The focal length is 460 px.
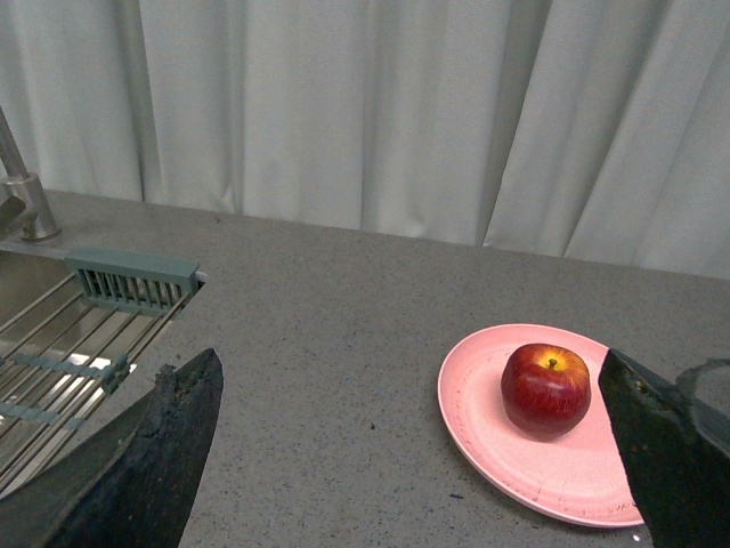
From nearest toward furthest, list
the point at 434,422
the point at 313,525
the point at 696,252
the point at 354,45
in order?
the point at 313,525, the point at 434,422, the point at 354,45, the point at 696,252

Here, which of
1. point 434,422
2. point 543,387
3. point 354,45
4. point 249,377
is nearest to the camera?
point 543,387

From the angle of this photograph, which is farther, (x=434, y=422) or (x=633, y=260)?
(x=633, y=260)

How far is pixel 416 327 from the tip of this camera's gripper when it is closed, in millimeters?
462

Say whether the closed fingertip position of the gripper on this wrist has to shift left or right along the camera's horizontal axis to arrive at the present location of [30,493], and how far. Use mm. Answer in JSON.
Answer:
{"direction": "left", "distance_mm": 55}

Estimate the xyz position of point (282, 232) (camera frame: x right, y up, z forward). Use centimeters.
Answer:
(-13.5, 8.0, 75.2)

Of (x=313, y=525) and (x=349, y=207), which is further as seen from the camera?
(x=349, y=207)

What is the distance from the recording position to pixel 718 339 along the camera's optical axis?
56.4 centimetres

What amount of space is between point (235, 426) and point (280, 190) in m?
0.440

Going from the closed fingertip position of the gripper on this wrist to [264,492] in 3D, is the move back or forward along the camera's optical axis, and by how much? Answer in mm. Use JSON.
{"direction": "forward", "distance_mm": 268}

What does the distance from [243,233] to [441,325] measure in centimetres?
36.8

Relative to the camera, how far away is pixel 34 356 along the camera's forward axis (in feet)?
1.851

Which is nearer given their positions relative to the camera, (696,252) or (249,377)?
(249,377)

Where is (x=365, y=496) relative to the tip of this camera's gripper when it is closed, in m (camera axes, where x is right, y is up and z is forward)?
(-0.009, -0.157, 0.269)

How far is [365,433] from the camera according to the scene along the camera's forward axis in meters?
0.422

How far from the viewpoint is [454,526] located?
35.2 cm

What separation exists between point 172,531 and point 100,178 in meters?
0.888

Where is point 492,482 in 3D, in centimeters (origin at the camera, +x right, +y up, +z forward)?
(10.2, -16.0, 36.0)

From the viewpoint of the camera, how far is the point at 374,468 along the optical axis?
392 millimetres

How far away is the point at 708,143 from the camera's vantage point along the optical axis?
0.588 meters

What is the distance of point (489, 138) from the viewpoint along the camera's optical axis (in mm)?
637

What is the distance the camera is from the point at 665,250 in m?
0.679

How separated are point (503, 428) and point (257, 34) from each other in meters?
0.586

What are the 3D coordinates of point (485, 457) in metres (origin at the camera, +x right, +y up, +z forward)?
(0.107, -0.156, 0.401)

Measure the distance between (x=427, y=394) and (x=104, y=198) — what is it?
0.715 m

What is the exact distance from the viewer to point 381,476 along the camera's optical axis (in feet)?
1.266

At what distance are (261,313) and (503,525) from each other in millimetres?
355
